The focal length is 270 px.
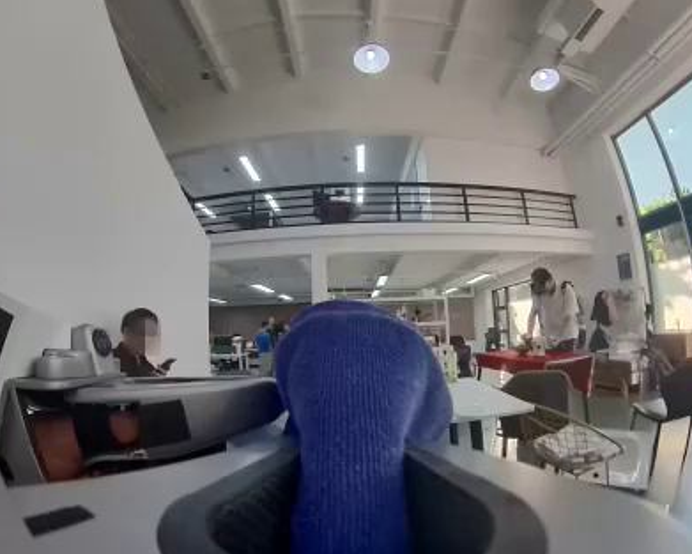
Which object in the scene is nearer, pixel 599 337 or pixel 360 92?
pixel 599 337

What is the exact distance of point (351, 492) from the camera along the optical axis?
7.8 centimetres

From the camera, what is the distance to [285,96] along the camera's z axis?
5.102 metres

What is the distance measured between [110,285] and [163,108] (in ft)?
20.329

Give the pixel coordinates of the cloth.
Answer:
(351, 386)

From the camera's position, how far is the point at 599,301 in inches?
145.98

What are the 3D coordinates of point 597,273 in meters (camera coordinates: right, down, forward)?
(4.870, -0.200, 4.044)

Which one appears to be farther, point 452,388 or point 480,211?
point 480,211

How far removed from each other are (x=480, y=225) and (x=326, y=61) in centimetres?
462.4

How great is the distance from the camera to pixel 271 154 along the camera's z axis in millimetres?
6696

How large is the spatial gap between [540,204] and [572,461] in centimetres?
549.7

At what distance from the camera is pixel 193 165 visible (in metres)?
6.615

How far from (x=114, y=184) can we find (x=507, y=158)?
634.6cm

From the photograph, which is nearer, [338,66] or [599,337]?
[599,337]

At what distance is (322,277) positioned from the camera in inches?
171.38

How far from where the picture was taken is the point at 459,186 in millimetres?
4747

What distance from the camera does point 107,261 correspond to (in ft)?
4.123

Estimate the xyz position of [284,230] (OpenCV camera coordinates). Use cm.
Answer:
(-102.3, -77.1, 437.9)
